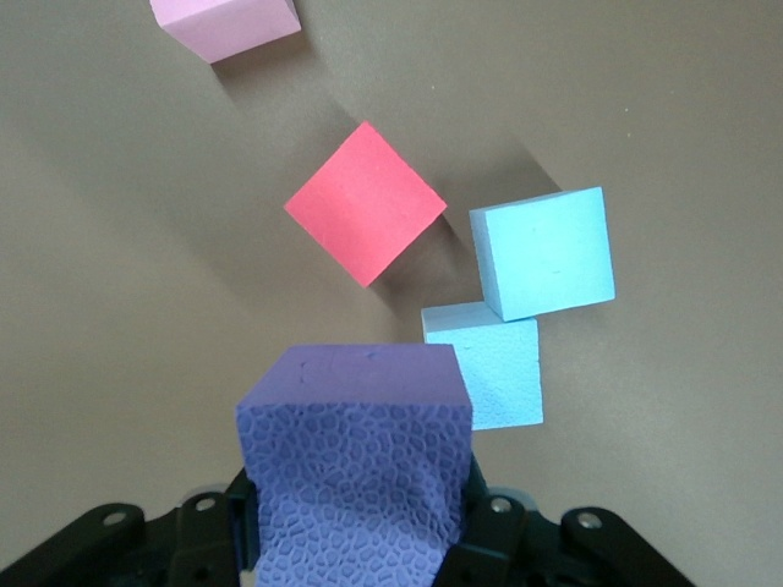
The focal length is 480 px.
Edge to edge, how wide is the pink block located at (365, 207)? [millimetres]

60 millimetres wide.

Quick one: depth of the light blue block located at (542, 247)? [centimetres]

Estimated at 24.7 centimetres.

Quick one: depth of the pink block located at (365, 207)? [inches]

It's about 9.6 inches away.

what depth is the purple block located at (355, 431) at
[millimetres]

Roughly 123 millimetres from the viewpoint.

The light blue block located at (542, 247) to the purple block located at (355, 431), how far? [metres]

Approximately 0.163 metres.

